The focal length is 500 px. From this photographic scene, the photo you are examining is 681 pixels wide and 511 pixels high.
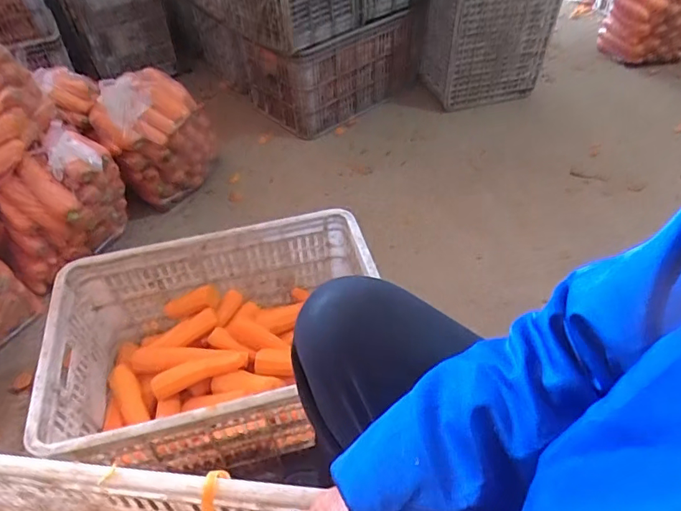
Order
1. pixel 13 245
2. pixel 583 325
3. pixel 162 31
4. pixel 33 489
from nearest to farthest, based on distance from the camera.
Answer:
1. pixel 583 325
2. pixel 33 489
3. pixel 13 245
4. pixel 162 31

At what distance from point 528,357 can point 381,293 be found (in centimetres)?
16.9

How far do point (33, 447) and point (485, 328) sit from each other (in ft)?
3.457

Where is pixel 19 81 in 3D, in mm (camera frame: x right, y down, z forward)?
(-741, -402, 1146)

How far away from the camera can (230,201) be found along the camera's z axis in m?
1.475

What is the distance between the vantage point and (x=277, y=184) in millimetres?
1427

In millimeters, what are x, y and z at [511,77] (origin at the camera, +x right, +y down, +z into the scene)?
(582, -603, 1683)

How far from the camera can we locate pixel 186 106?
131.0 centimetres

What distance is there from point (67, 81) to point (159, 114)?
33.7cm

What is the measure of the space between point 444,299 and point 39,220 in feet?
3.254

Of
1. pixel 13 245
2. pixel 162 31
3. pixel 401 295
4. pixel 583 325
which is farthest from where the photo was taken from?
pixel 162 31

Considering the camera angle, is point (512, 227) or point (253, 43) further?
point (253, 43)

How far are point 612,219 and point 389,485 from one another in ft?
4.076

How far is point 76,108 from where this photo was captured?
1.380 metres

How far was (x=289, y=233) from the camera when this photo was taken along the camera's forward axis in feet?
3.067

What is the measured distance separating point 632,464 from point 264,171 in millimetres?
1373

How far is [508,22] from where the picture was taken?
150.9 centimetres

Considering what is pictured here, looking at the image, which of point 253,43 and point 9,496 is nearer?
point 9,496

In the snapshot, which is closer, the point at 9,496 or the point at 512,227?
the point at 9,496

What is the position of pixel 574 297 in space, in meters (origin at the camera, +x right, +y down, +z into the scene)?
(0.155, 0.028, 0.329)

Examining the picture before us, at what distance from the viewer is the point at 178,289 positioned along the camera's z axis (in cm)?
99.3

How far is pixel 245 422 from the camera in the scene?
725mm

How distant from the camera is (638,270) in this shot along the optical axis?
294 millimetres
